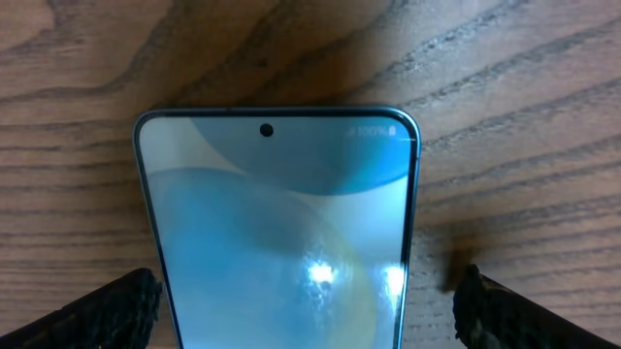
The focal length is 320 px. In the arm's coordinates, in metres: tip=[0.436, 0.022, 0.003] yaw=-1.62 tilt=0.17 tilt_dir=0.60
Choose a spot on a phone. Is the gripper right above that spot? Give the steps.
Phone: at (281, 233)
Spot straight below the gripper: (309, 280)
Error right in the picture ≈ -0.008 m
Error up in the picture ≈ 0.017 m
Picture right, in the arm's axes = (cos(yaw), sin(yaw)) = (cos(-1.62), sin(-1.62)) = (-0.049, -0.999)
Picture up, in the arm's axes = (-sin(yaw), cos(yaw)) = (0.999, -0.049)
Move = error right × picture right + error up × picture up = -0.008 × (-0.049, -0.999) + 0.017 × (0.999, -0.049) = (0.017, 0.007) m
Goal = tip + move = (0.436, 0.022) + (0.017, 0.007) = (0.453, 0.029) m
Length of the move = √(0.017² + 0.007²) = 0.018 m
Lined up (within 0.02 m)? 0.018 < 0.02, so yes
